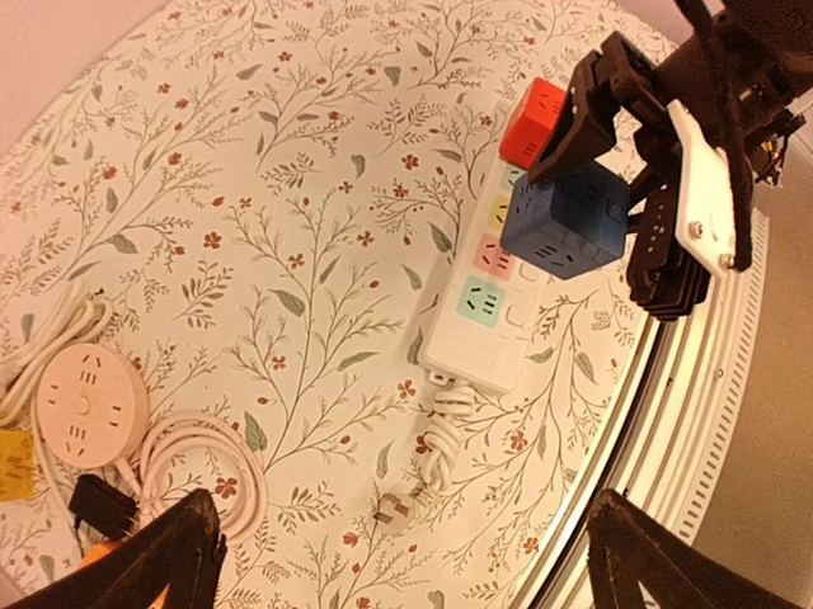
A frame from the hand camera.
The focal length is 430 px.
Q1. Is the target, the white power strip at (475, 343), left or right of where the fingers are?
(A) right (B) left
A1. A

Q2. Is the target, the blue plug, left or right of where the fingers are?
(A) right (B) left
A2. A

Q3. How far does the hand need to go straight ahead to be even with the white power strip at (475, 343)?
(A) 9 inches (B) 4 inches
A3. A

Q4. Depth estimate for the blue plug, please.
(A) 9 inches (B) 5 inches (C) 1 inch (D) 2 inches
A4. A

